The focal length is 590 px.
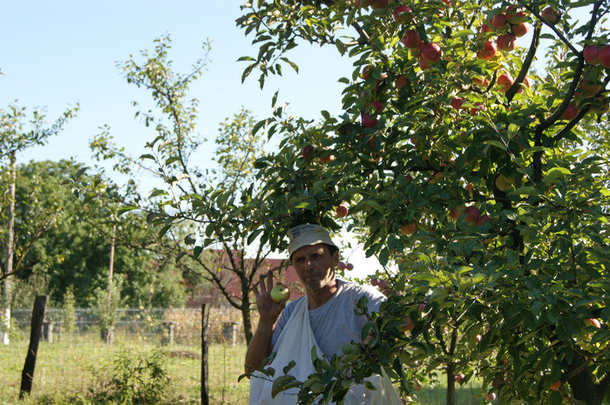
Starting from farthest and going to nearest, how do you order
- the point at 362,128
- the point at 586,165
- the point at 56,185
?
the point at 56,185 > the point at 362,128 > the point at 586,165

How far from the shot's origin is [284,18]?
2787 millimetres

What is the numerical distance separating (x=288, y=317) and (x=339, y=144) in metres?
0.95

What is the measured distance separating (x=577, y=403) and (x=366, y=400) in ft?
2.81

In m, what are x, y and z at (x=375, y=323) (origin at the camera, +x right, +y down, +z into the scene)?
(0.24, 0.42, 2.04)

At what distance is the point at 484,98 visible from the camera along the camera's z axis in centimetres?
234

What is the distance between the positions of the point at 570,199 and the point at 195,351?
1306cm

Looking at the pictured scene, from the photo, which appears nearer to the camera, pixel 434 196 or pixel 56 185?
pixel 434 196

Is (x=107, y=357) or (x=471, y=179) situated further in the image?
(x=107, y=357)

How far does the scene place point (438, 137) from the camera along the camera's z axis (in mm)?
2453

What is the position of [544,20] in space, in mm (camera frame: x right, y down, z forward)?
(854, -650, 2109)

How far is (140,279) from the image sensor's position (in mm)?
34531

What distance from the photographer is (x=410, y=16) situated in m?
2.34

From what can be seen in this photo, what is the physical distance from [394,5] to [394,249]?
1.00m

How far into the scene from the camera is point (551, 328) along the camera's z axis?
2010mm

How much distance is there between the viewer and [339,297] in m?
2.82

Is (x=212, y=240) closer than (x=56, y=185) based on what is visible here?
Yes

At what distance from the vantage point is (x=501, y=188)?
2299 millimetres

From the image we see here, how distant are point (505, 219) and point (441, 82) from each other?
1.94 ft

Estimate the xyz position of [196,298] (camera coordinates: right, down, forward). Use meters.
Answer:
(-6.54, 5.78, 35.62)

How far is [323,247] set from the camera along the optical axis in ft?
9.36

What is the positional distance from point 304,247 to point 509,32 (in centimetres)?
132

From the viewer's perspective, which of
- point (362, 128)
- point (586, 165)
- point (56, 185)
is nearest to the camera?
point (586, 165)
